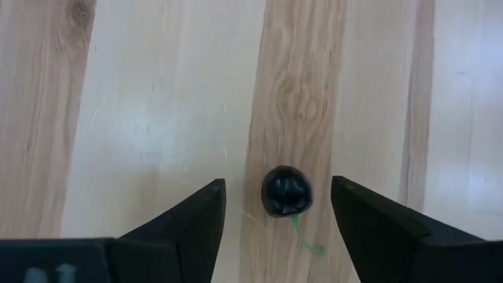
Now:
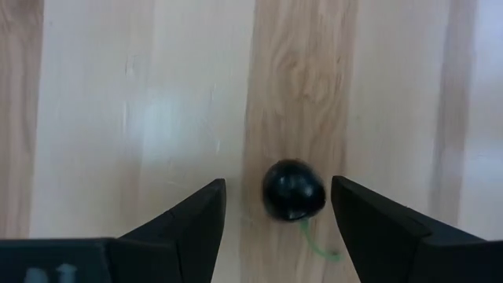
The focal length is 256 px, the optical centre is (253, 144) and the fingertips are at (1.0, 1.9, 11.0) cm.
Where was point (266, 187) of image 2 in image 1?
[264, 187]
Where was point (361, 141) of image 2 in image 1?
[343, 154]
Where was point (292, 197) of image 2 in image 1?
[286, 196]
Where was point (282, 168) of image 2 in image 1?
[279, 172]
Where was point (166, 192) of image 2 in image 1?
[180, 191]
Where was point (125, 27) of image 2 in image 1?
[155, 54]
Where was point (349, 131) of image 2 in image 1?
[334, 146]
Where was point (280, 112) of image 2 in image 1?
[278, 127]
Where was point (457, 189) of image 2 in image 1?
[421, 198]
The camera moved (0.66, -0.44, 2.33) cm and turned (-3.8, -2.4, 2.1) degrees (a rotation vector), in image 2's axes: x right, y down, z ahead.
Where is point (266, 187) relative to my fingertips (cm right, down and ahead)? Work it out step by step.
In image 1: (264, 187)
Lens distortion: small
With the camera's turn undone = (264, 187) rotated by (3.8, 2.4, -2.1) degrees = (276, 169)
Shift in y = 169 - 187 = -18 px
Pixels from centre = 169 - 144 = 25 px
Depth = (focal length * move down - pixels from centre * move ahead) / shift = (256 * (-0.44) - 25 * 2.33) / (-18) = (-112.64 - 58.25) / (-18) = -170.89 / (-18) = 9.5 cm
Right of the camera = (x - centre x) * depth / focal length = (266 - 253) * 9.5 / 256 = 0.5 cm
Down from the camera = (y - centre y) * depth / focal length = (187 - 144) * 9.5 / 256 = 1.6 cm
From the fingertips = (right, down, depth) - fingertips = (0.5, 1.6, 9.5) - (1.0, 1.9, 11.0) = (-0.5, -0.3, -1.5) cm
Between the fingers? yes
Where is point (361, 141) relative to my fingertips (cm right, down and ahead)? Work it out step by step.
In image 1: (343, 154)
Lens distortion: small
With the camera's turn undone = (343, 154) rotated by (3.8, 2.4, -2.1) degrees = (355, 133)
Shift in y = 133 - 141 = -8 px, too small to triangulate
Estimated depth: about 11.9 cm
Right of the camera = (x - centre x) * depth / focal length = (361 - 253) * 11.9 / 256 = 5.0 cm
Down from the camera = (y - centre y) * depth / focal length = (141 - 144) * 11.9 / 256 = -0.1 cm
From the fingertips = (right, down, depth) - fingertips = (5.0, -0.1, 11.9) - (1.0, 1.9, 11.0) = (4.0, -2.0, 0.9) cm
Between the fingers? no
